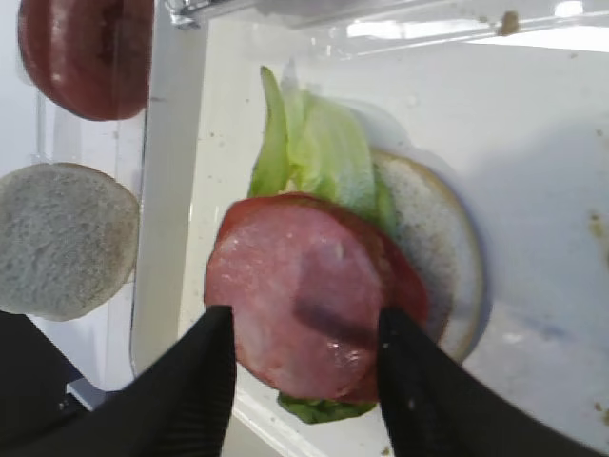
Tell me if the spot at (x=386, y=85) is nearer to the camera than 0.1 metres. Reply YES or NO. NO.
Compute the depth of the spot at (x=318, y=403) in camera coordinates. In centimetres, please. Approximately 16.2 centimetres.
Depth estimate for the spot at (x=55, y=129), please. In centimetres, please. Approximately 34.9 centimetres.
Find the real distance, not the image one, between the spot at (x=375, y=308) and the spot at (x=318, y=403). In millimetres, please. Approximately 55 millimetres.
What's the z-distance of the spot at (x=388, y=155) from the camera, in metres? Approximately 0.158 metres.
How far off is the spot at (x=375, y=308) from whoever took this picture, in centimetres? Approximately 12.7 centimetres.
